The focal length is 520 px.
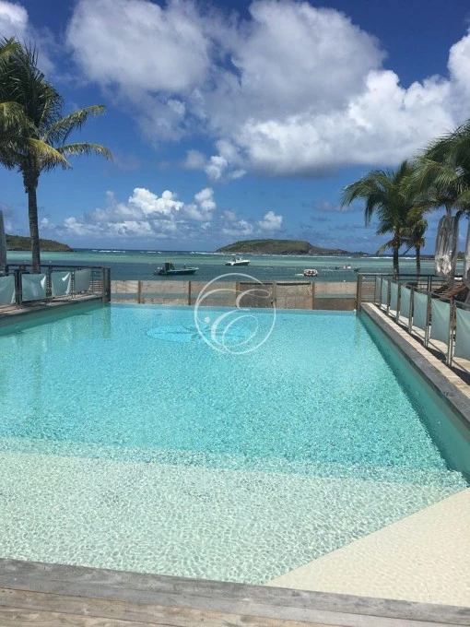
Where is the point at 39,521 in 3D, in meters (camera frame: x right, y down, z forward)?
(-1.33, 1.41, 3.56)

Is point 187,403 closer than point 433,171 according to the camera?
Yes

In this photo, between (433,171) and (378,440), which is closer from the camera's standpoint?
(378,440)

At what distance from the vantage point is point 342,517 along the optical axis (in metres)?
3.68

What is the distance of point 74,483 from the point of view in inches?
164

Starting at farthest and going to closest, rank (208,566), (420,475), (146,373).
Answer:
(146,373) → (420,475) → (208,566)

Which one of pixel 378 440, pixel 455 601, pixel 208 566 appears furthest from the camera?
pixel 378 440

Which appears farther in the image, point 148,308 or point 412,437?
point 148,308

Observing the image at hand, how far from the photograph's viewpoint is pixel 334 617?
80.1 inches

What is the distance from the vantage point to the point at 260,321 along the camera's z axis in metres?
15.1

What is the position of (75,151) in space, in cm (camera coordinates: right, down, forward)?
(-535, -541, 1748)

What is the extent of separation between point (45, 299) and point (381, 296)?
31.8 ft

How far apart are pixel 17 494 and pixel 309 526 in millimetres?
2187

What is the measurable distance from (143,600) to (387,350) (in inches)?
344

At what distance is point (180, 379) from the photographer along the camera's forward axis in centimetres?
795

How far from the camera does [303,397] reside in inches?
278

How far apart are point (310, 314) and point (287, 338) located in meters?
4.71

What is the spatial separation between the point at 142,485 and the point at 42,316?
10402mm

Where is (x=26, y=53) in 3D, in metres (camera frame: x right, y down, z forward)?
(-6.32, -7.86, 15.83)

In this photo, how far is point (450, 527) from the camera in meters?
3.38

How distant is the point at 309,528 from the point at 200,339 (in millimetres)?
8381

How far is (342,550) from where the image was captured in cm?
316

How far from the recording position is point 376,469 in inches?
181
